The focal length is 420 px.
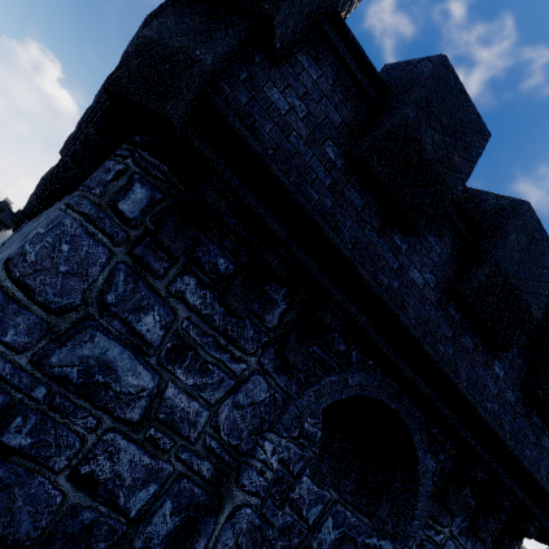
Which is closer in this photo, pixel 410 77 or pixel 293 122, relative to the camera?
pixel 293 122

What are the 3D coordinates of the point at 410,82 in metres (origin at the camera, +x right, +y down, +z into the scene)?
(1.66, -2.36, 4.95)

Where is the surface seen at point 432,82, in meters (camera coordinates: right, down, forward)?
(1.86, -2.28, 4.79)

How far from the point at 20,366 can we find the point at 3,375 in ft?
0.44

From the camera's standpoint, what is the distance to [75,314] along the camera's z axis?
147 inches

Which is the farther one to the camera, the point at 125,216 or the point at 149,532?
the point at 149,532

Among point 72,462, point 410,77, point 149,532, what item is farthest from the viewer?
point 410,77

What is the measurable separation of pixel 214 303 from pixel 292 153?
5.96ft

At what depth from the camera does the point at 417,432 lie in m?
6.43

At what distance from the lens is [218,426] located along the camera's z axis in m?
4.67

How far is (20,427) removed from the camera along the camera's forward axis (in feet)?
11.7

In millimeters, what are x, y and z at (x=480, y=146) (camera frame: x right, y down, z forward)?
(2661, -1687, 5395)

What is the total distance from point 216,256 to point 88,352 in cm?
156

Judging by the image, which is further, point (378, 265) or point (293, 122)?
point (378, 265)

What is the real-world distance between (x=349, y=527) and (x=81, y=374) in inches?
210

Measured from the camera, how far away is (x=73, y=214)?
3747 mm

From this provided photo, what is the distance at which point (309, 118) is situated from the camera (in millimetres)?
4463

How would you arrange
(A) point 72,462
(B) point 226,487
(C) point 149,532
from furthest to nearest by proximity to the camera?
(B) point 226,487 > (C) point 149,532 > (A) point 72,462

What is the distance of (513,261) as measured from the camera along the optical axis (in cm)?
593

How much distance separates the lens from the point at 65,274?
3.66 m

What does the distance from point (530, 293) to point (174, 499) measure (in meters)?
5.37

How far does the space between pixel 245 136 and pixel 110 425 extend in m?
3.04

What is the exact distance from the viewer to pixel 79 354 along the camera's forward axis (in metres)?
3.79
